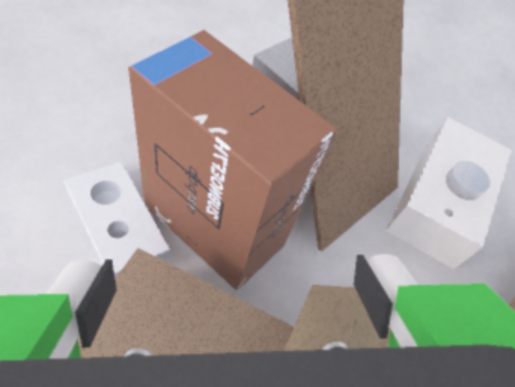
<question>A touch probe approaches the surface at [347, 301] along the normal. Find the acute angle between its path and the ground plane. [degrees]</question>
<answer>about 47°</answer>
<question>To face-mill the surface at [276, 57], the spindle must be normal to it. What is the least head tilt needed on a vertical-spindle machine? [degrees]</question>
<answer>about 0°</answer>
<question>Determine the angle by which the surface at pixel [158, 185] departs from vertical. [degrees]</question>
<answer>about 0°</answer>
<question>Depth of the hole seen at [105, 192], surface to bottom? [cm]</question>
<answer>about 1 cm</answer>
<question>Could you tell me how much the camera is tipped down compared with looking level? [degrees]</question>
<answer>about 54°</answer>
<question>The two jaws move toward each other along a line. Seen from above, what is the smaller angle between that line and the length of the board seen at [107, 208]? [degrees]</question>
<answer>about 61°</answer>
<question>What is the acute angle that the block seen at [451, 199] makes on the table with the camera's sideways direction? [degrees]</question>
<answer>about 60°</answer>
